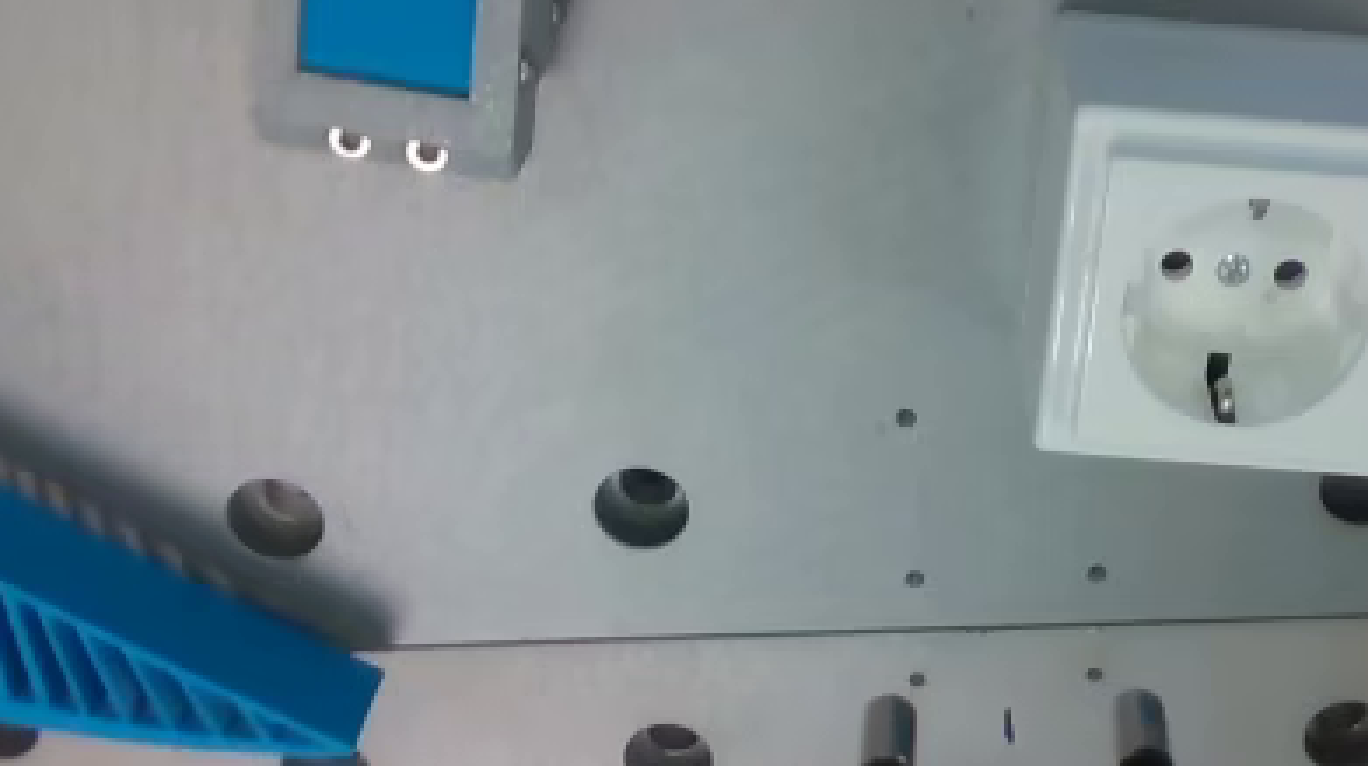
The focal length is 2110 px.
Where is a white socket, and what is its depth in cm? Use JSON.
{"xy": [1250, 187], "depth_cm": 32.5}
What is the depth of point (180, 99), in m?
0.368
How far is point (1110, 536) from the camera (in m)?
0.414
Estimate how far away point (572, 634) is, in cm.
42.3
